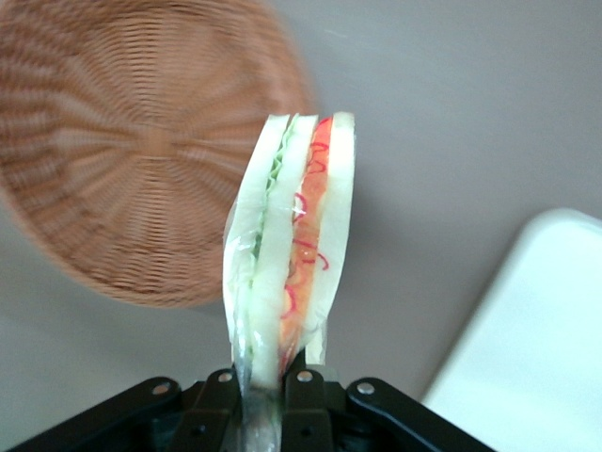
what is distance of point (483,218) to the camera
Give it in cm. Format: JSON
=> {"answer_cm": 33.0}
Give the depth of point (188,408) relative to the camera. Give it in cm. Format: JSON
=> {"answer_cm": 10.9}
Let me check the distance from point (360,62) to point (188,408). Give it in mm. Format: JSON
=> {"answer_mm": 292}
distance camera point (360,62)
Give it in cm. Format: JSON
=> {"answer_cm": 30.8}
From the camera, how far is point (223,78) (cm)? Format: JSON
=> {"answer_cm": 31.6}
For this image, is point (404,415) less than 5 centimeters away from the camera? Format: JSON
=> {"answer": false}
